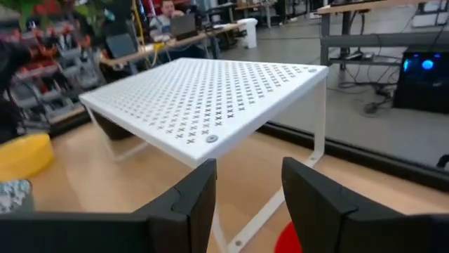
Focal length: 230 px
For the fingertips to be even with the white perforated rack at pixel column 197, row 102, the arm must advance 15.7 centimetres.
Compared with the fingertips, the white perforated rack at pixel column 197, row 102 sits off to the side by 4.3 centimetres left.
